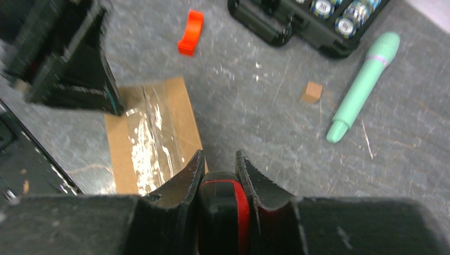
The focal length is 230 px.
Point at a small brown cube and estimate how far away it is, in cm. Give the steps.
Position in the image: (311, 92)
Edges: (308, 102), (316, 83)
Size in pixels = sqrt((316 - 308)^2 + (102 - 83)^2) = 21 px
Real size ≈ 3.5 cm
Depth = focal length * real size / size in pixels = 230 * 3.5 / 21 = 38.3 cm
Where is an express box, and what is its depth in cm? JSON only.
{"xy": [154, 127], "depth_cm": 25.0}
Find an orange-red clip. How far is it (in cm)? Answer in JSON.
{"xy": [191, 32], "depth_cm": 41.0}
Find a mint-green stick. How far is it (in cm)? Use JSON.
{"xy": [363, 85], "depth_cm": 38.9}
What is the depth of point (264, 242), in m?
0.059
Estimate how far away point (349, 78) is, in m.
0.426
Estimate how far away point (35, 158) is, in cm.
34.6
